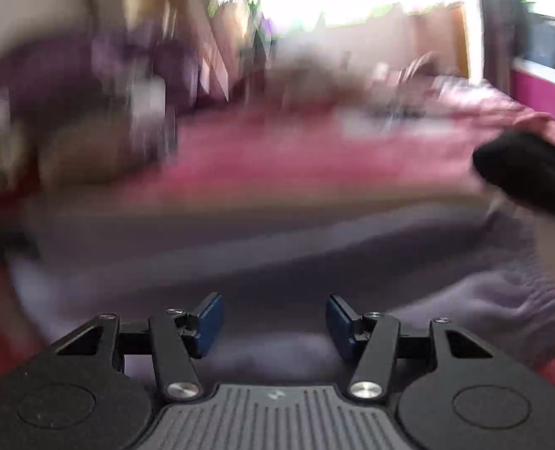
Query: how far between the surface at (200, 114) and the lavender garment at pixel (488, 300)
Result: The segment joining the surface at (200, 114) and the lavender garment at pixel (488, 300) has a length of 754 mm.
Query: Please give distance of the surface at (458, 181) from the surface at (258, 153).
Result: A string stretched from the surface at (458, 181) to the surface at (258, 153) would measure 252 mm.
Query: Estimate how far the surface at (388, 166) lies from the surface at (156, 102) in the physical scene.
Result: The surface at (156, 102) and the surface at (388, 166) sit about 376 mm from each other.
